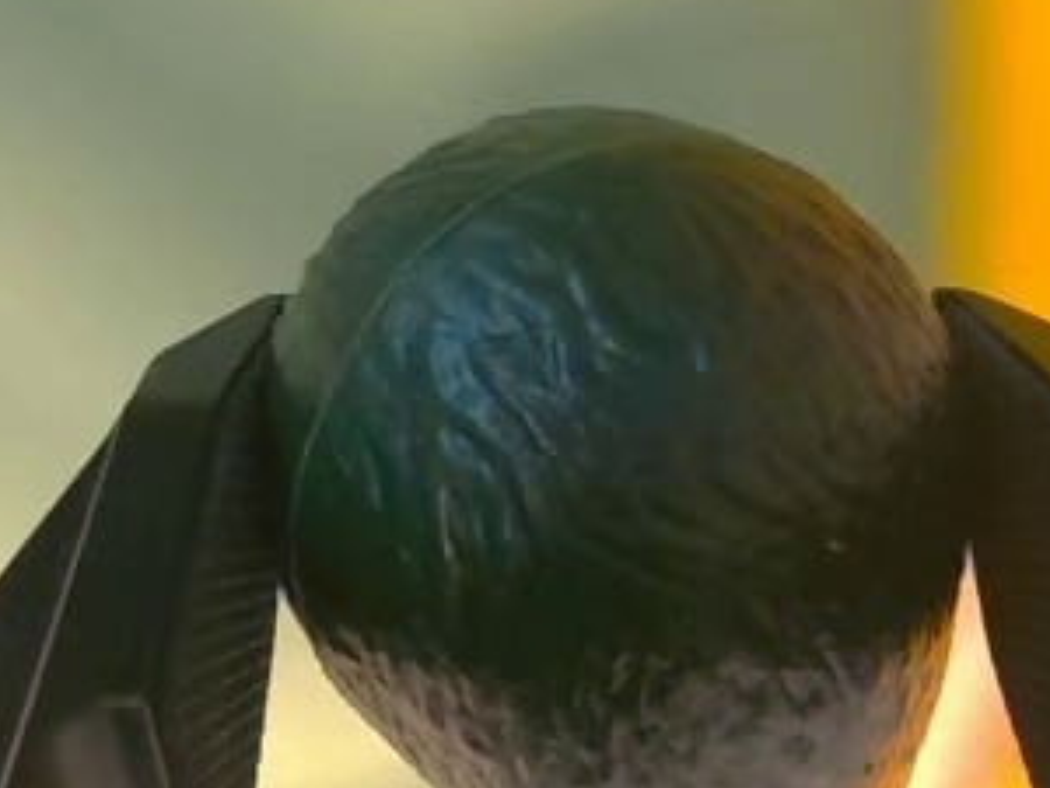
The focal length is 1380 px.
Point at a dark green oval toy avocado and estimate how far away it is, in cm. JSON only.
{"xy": [624, 541], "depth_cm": 9.4}
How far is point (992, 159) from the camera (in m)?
0.202
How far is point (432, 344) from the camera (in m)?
0.098
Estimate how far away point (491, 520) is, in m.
0.095
